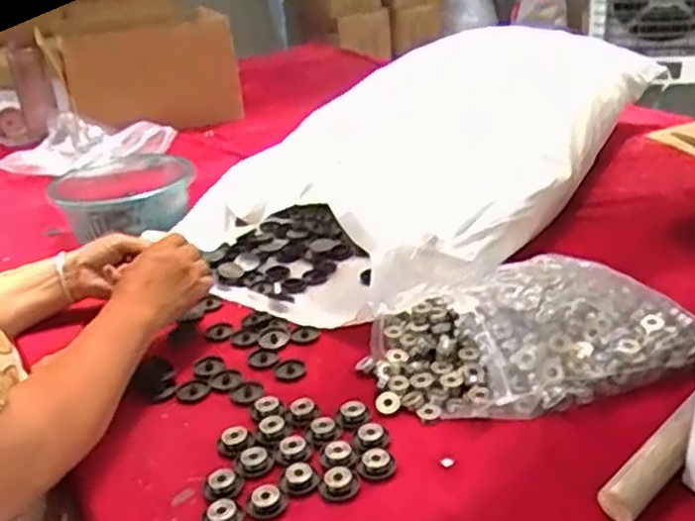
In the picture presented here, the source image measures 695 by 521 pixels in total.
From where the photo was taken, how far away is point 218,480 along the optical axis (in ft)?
1.87

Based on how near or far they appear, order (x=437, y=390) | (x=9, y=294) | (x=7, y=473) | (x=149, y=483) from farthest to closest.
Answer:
1. (x=9, y=294)
2. (x=437, y=390)
3. (x=149, y=483)
4. (x=7, y=473)

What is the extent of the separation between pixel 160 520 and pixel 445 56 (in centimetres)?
88.3

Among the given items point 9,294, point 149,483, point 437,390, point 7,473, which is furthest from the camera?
point 9,294

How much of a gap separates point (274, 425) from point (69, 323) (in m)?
0.34

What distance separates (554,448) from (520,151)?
25.62 inches

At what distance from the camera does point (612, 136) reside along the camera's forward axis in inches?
48.79

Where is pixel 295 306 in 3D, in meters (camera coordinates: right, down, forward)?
(-0.062, 0.055, 0.842)

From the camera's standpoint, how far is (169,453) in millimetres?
617

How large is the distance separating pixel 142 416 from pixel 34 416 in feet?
0.47

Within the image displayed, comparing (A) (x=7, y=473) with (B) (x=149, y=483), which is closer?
(A) (x=7, y=473)

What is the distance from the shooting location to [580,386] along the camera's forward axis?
0.63 m

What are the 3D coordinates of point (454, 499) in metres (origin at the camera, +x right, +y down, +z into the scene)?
(0.084, 0.189, 0.554)

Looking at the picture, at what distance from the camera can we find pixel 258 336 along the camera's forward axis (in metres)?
0.77

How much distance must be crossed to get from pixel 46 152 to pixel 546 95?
0.93 m

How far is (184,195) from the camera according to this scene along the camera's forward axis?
104.2 centimetres

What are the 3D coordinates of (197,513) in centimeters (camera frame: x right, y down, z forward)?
(-11.9, 20.1, 55.7)

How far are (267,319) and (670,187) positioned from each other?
68.8cm

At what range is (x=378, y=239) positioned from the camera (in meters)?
0.81

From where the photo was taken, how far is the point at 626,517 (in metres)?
0.51

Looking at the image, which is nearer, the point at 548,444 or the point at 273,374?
the point at 548,444

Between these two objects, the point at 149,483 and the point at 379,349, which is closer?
the point at 149,483

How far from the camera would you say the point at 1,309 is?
0.81m
